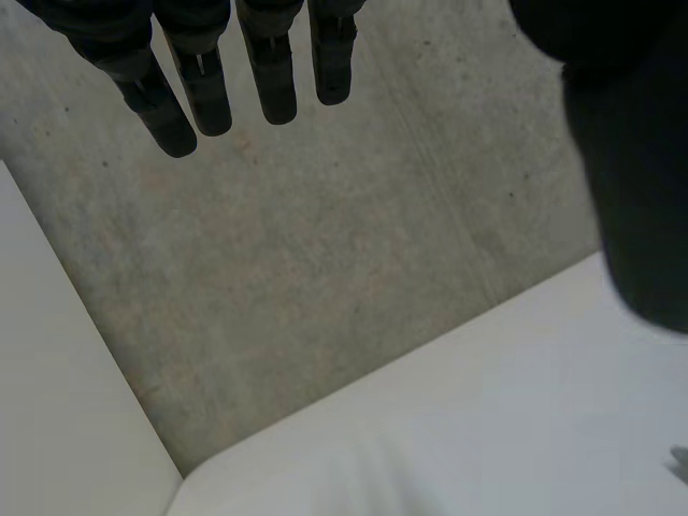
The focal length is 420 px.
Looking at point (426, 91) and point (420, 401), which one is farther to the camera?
point (426, 91)

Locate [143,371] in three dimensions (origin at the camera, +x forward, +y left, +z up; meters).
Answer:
(0.645, 0.310, -0.169)

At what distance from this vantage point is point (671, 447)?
0.287m

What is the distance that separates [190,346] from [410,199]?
1.346 ft

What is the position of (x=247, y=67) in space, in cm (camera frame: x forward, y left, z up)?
(62.8, 14.5, 29.1)

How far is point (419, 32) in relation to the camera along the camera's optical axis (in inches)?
25.62

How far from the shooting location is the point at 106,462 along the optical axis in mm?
517

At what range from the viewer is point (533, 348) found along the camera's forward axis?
1.645ft

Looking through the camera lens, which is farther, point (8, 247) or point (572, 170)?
point (572, 170)

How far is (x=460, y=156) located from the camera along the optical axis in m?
0.669

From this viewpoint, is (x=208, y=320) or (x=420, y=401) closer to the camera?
(x=420, y=401)

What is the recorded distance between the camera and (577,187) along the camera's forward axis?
68.9 cm

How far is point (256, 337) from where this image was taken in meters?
0.656

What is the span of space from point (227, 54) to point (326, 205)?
0.878ft

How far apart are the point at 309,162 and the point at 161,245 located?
0.839 feet

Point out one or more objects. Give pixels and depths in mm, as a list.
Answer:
- speckled grey wall (324, 246): 656 mm

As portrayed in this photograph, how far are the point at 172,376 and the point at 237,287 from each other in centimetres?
17.1

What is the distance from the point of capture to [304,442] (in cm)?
55.3
